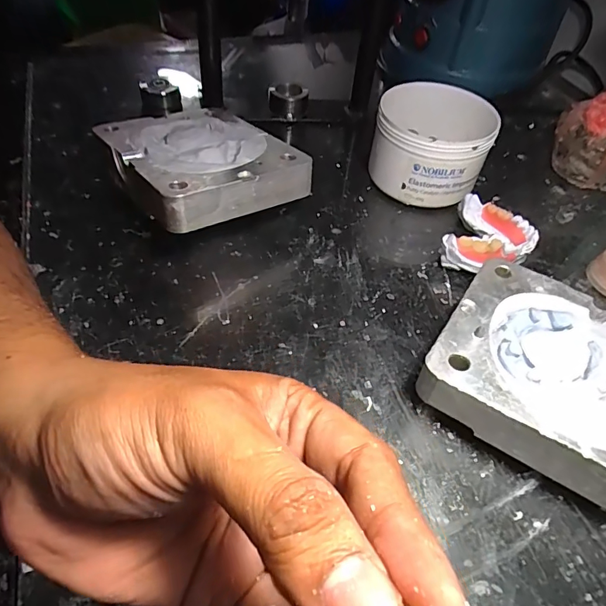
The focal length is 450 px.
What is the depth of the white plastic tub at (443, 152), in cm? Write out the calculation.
Edges: (372, 142), (494, 142)
Actual size ≈ 9.8 cm
Apparent size = 494 − 372 = 122 px
Distance from the camera = focal length × actual size ÷ apparent size = 450 × 9.8 ÷ 122 = 36.1 cm
